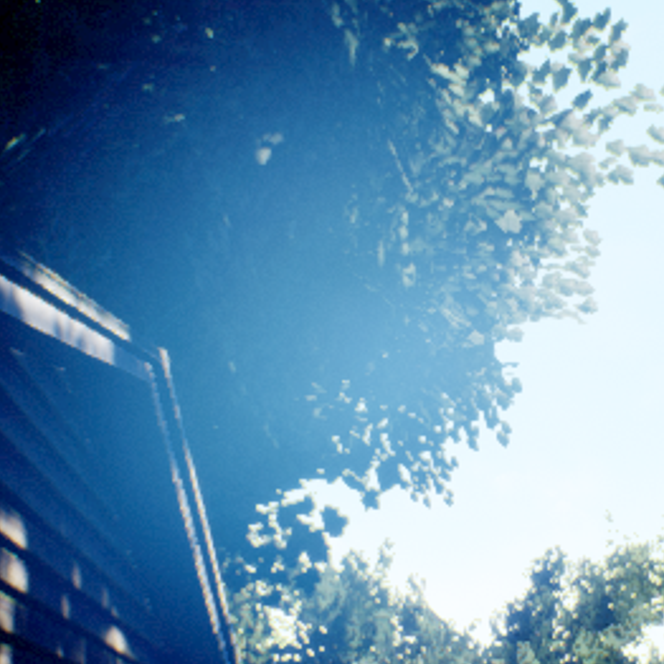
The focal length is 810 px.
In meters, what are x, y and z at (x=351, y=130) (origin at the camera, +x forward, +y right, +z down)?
(9.23, 0.29, -2.24)

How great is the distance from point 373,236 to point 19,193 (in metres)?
3.98

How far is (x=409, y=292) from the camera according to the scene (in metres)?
10.3

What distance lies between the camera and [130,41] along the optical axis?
1170cm

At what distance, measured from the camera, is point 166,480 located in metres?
6.23

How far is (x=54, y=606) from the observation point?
5258mm

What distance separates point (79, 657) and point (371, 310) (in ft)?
19.7

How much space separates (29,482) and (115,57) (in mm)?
8076

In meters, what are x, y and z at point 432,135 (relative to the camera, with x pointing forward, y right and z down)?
(9.18, 1.19, -2.22)

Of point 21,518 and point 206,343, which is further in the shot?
point 206,343

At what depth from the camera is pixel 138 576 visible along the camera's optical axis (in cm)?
717

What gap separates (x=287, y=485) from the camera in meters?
19.0

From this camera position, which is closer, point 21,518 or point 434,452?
point 21,518

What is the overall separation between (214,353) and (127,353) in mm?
8830

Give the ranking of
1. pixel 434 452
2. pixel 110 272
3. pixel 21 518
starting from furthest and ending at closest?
1. pixel 434 452
2. pixel 110 272
3. pixel 21 518

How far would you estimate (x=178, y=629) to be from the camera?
7809 millimetres

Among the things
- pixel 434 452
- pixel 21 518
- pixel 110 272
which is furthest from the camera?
pixel 434 452

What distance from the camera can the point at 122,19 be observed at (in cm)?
1179

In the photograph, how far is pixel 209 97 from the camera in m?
12.3

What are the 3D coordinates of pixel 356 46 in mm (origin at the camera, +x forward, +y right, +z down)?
(8636, 325, -2960)

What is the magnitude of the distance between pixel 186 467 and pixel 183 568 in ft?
4.31

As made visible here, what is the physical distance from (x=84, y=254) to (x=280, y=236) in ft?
10.2
